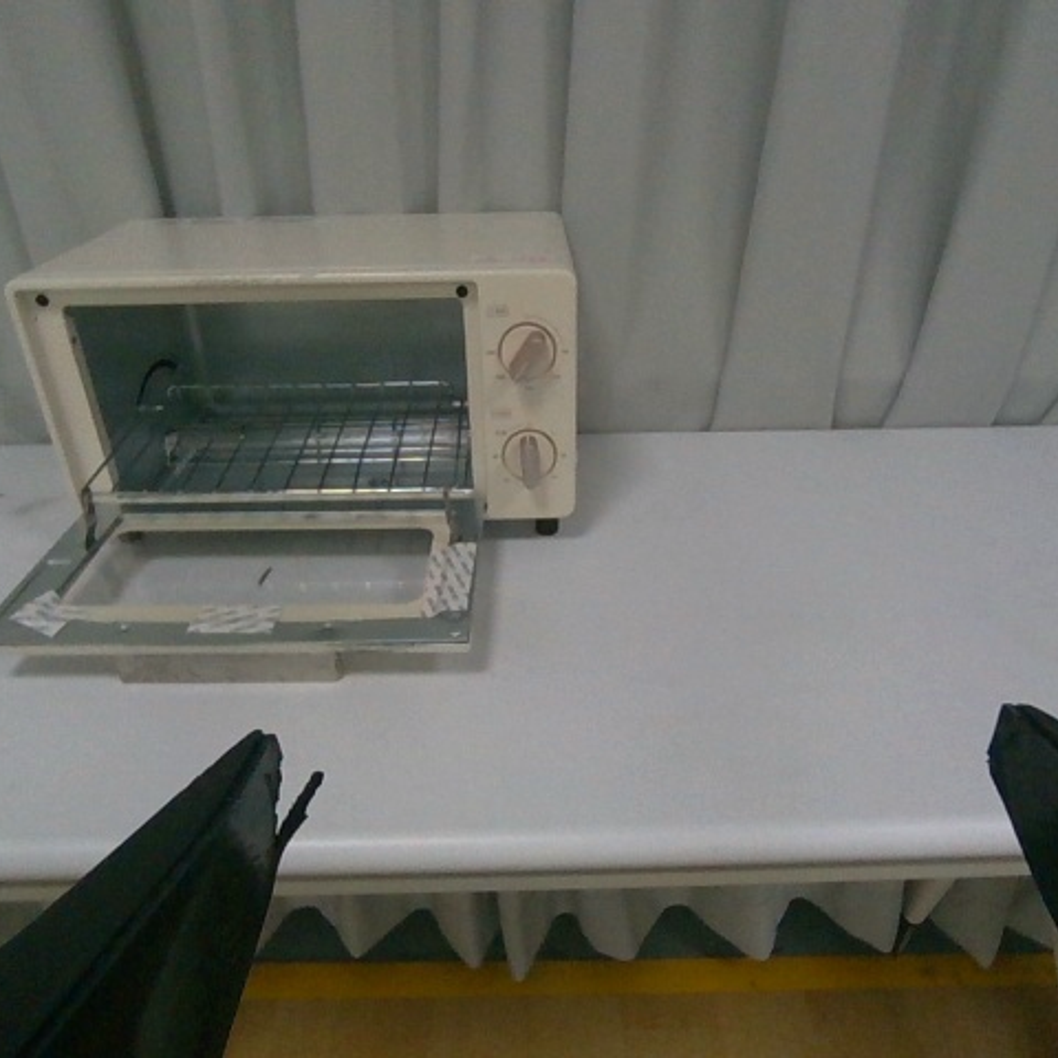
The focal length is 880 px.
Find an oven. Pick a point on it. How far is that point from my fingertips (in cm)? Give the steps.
Where the fingertips would meet: at (599, 736), depth: about 10.0 cm
Oven: at (296, 406), depth: about 76.9 cm
Forward = object depth - fingertip depth = 76.9 - 10.0 = 66.9 cm
Right of the fingertips: about -21.3 cm
Down from the fingertips: about -13.9 cm
Total distance = sqrt(forward^2 + right^2 + down^2) = sqrt(66.9^2 + (-21.3)^2 + (-13.9)^2) = 71.6 cm
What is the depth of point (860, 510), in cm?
72.7
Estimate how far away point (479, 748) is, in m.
0.476
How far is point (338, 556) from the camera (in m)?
0.619
